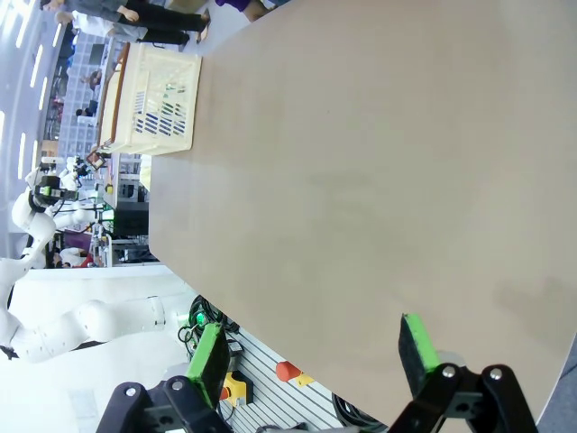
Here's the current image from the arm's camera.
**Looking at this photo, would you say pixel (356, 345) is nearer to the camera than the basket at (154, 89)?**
yep

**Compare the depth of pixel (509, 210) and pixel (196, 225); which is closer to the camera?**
pixel (509, 210)

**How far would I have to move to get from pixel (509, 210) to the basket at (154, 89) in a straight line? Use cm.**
approx. 71.2 cm

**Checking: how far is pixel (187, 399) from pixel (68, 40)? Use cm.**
approx. 519.9 cm

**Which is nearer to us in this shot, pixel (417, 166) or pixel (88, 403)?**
pixel (417, 166)

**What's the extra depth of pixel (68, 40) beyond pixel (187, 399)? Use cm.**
approx. 329.7 cm

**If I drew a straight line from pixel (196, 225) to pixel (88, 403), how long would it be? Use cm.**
approx. 112.7 cm

